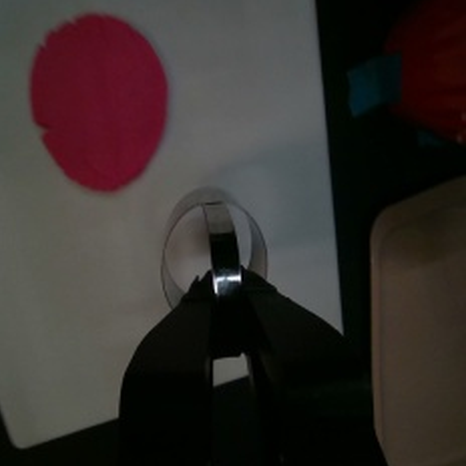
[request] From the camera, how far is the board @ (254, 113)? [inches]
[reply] 7.8
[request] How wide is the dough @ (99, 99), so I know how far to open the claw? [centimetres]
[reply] 7.8
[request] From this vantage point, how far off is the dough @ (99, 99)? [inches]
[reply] 7.3
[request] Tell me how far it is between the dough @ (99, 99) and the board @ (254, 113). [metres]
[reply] 0.094
